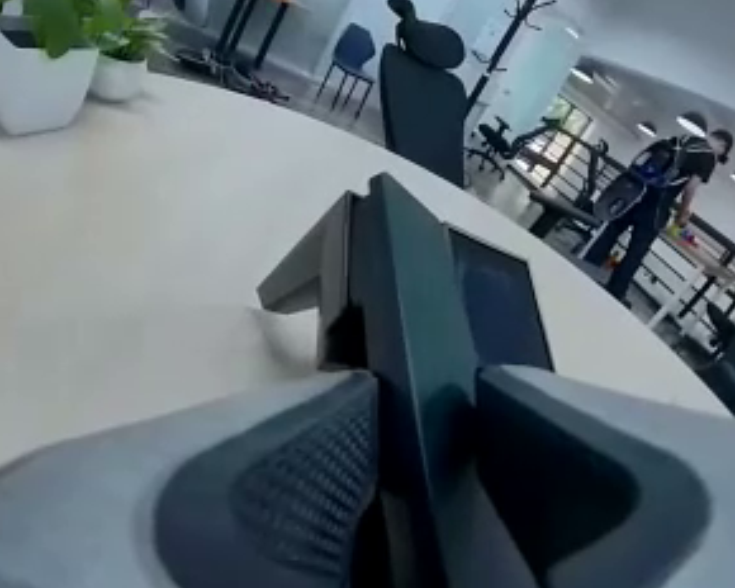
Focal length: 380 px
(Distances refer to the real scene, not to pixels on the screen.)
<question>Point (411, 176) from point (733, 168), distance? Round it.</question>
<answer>approximately 554cm</answer>
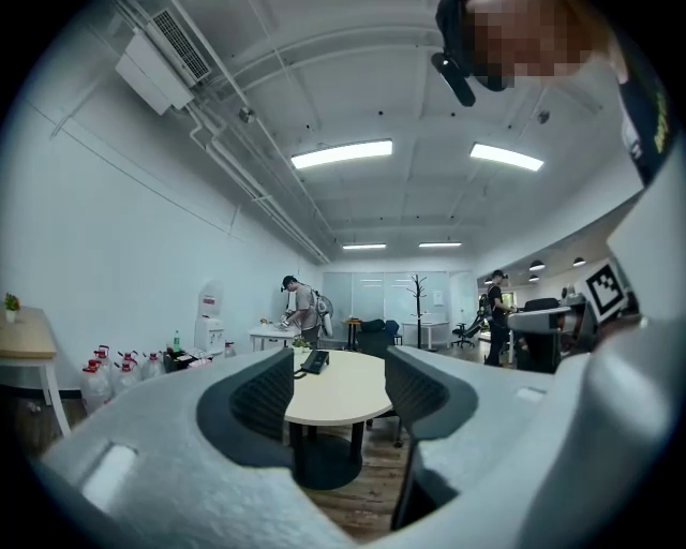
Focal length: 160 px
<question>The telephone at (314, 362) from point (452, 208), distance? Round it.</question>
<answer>approximately 479cm</answer>
